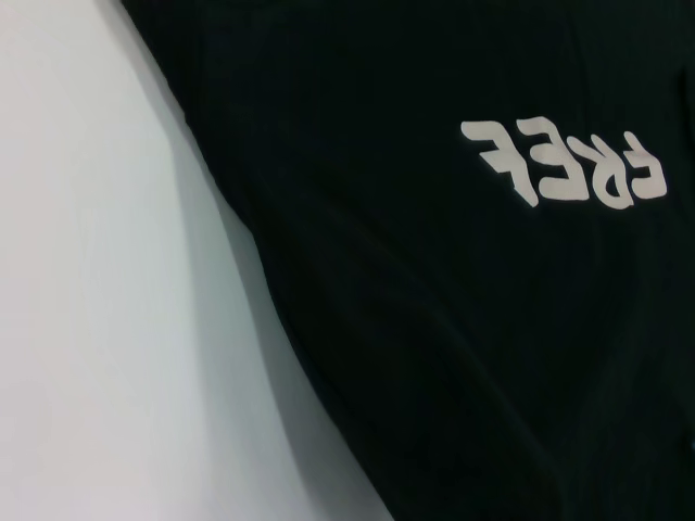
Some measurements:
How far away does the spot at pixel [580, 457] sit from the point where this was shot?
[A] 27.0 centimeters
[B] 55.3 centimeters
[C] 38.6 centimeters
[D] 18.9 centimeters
[A] 27.0 centimeters

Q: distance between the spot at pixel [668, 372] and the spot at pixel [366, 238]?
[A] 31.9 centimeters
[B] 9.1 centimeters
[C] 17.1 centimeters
[C] 17.1 centimeters

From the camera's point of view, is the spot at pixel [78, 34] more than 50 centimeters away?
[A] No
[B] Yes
[A] No

